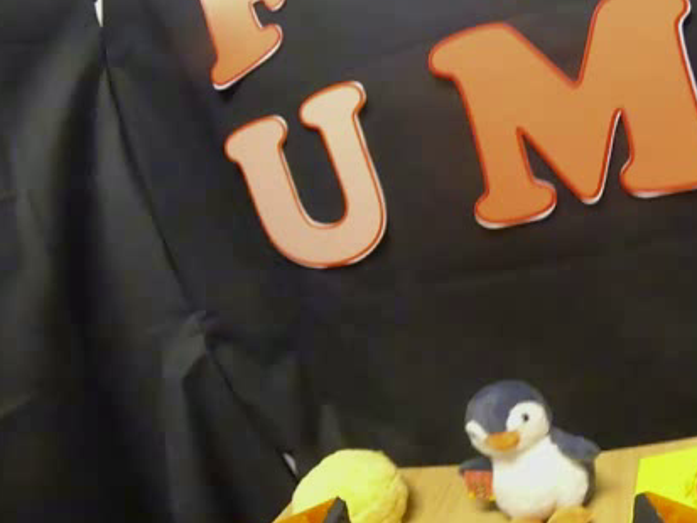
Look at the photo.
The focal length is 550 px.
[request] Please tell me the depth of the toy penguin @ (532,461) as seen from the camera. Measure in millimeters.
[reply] Roughly 570 millimeters from the viewpoint.
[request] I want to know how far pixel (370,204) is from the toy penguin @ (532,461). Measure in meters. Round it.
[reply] Around 0.50 meters.
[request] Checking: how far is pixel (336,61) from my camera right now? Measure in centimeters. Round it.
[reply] About 84 centimeters.
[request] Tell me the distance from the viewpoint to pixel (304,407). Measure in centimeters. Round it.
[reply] Estimated at 112 centimeters.
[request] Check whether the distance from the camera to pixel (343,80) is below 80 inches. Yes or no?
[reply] Yes
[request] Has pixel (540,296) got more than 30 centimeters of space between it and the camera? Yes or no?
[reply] Yes
